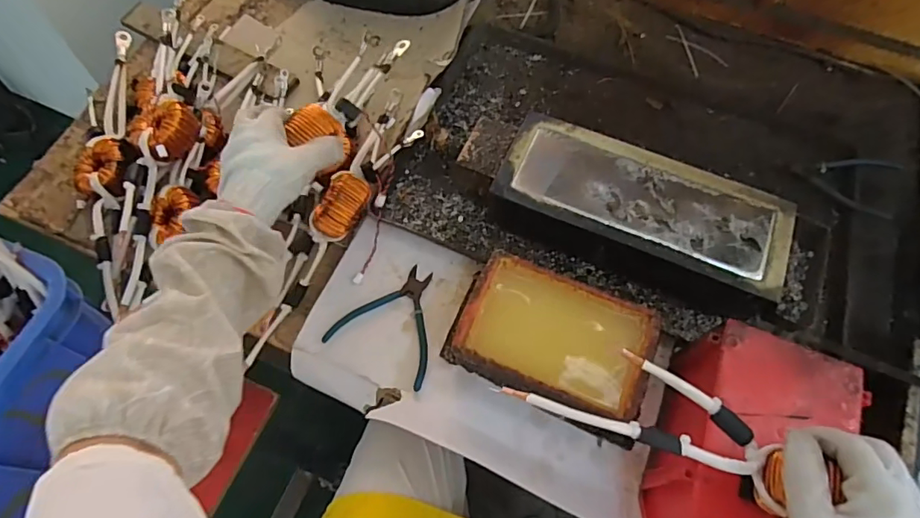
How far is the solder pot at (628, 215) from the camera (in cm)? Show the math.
Edge pixels: (500, 167), (787, 270)
Real size parallel to the image plane ≈ 37.9 cm
Size in the image = √((787 - 500)² + (270 - 167)²) = 305 px
Focal length ≈ 520 px
Distance = focal length × real size / size in the image = 520 × 37.9 / 305 = 64.6 cm
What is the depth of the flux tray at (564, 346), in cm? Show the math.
Edge pixels: (460, 305), (648, 380)
Real size parallel to the image plane ≈ 22.5 cm
Size in the image = √((648 - 460)² + (380 - 305)²) = 202 px
Distance = focal length × real size / size in the image = 520 × 22.5 / 202 = 57.9 cm
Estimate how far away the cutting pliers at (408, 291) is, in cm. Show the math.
Edge pixels: (322, 342), (433, 274)
Real size parallel to the image plane ≈ 15.5 cm
Size in the image = √((433 - 322)² + (342 - 274)²) = 130 px
Distance = focal length × real size / size in the image = 520 × 15.5 / 130 = 62.0 cm
